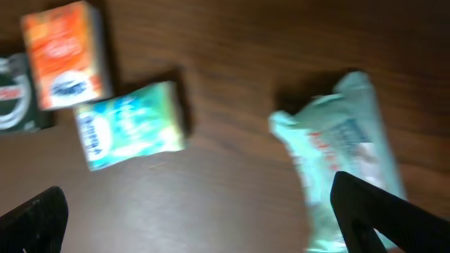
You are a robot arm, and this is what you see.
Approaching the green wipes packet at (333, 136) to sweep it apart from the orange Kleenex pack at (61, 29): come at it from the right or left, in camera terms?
left

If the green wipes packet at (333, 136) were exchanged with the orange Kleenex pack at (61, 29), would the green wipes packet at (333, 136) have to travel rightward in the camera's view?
no

